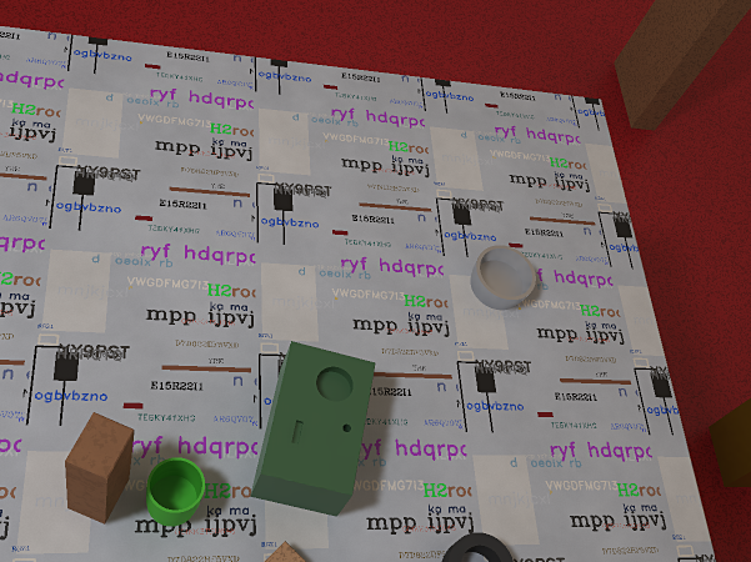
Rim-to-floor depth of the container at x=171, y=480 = 30 mm
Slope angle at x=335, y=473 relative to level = 0 deg
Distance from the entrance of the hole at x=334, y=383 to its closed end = 9 mm
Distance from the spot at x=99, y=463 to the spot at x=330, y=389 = 186 mm
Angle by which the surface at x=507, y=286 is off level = 0 deg
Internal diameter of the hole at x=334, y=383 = 28 mm
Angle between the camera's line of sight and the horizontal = 57 deg
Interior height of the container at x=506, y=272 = 18 mm
